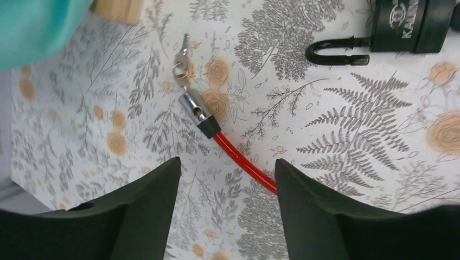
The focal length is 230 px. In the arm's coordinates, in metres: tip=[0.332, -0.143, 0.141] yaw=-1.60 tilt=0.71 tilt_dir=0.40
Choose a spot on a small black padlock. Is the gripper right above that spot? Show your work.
Small black padlock: pixel (413, 21)
Going straight down, the gripper lands at: (267, 124)
Error right in the picture ≈ 0.115 m
Error up in the picture ≈ 0.095 m
Picture right, in the arm's axes = (cos(yaw), sin(yaw)) = (cos(-1.60), sin(-1.60)) = (-0.029, -1.000)
Picture up, in the arm's axes = (-sin(yaw), cos(yaw)) = (1.000, -0.029)
Move = error right * picture right + error up * picture up = 0.115 * (-0.029, -1.000) + 0.095 * (1.000, -0.029) = (0.092, -0.118) m
New position = tip + move = (0.332, -0.143) + (0.092, -0.118) = (0.424, -0.261) m
Length of the move = sqrt(0.092^2 + (-0.118)^2) = 0.150 m
Lined up (within 0.02 m)? 0.150 >= 0.02, so no
